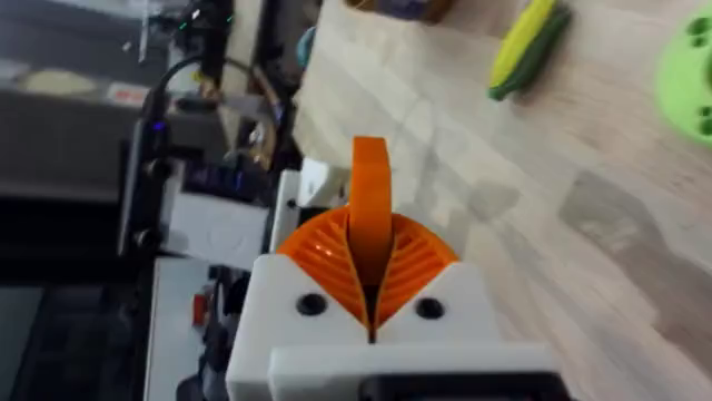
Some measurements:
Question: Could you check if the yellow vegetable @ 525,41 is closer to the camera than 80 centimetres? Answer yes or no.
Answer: Yes

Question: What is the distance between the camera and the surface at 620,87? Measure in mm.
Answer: 285

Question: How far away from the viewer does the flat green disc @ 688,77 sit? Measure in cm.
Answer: 23.1

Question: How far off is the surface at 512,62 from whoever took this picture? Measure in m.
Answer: 0.338

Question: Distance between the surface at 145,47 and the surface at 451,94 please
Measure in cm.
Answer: 449.5

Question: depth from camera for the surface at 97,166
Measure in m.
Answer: 2.932

